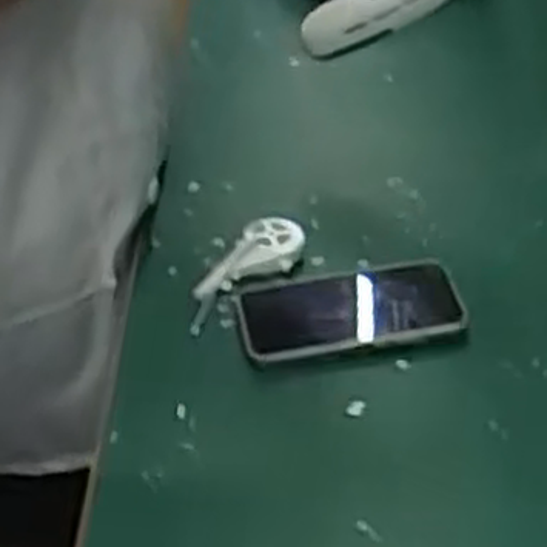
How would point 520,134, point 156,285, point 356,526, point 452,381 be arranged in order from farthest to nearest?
1. point 520,134
2. point 156,285
3. point 452,381
4. point 356,526

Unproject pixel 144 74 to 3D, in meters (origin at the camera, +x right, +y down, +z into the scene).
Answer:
(-0.097, -0.150, 0.900)

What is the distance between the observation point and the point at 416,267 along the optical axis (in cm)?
83.5

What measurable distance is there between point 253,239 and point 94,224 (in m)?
0.12

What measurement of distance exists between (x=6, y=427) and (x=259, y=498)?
287mm

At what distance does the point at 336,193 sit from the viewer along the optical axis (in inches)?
36.64

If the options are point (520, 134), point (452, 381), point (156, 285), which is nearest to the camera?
point (452, 381)

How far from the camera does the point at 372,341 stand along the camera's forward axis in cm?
79.8

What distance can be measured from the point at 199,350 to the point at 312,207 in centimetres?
16.8

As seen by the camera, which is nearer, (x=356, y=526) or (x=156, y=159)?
(x=356, y=526)

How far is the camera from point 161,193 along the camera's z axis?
923 millimetres

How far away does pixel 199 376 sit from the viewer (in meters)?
0.80

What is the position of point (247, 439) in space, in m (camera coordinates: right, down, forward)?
(-0.017, 0.105, 0.740)

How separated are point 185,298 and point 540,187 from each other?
0.29m

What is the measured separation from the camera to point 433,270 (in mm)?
830

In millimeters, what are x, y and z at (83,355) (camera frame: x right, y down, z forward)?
(-141, 61, 885)

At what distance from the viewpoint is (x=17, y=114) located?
79.0 cm

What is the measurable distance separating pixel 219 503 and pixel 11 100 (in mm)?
296

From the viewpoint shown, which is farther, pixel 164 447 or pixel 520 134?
pixel 520 134

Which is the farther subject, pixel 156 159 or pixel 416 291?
pixel 156 159

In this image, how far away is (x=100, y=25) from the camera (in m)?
0.77

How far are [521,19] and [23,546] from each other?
2.181ft

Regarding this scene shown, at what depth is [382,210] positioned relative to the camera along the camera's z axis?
92.2cm
